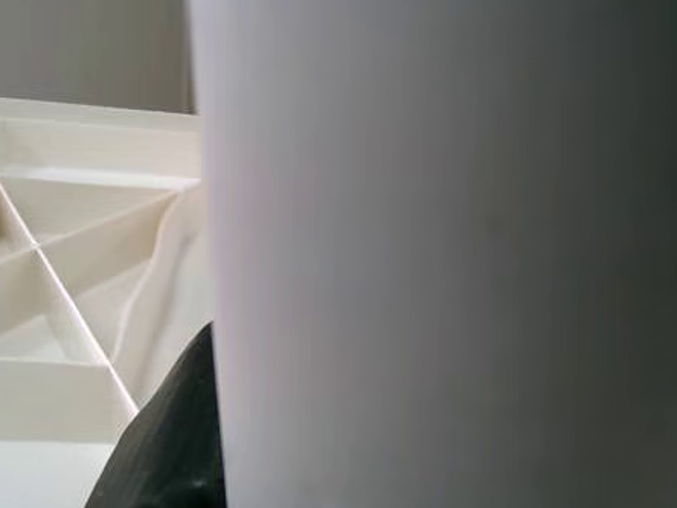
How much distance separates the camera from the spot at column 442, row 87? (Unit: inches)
1.8 inches or so.

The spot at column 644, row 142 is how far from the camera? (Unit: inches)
It's 1.8 inches away.

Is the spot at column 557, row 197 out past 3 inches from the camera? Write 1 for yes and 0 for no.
0

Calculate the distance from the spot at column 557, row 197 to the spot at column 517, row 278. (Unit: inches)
Close to 0.3 inches.

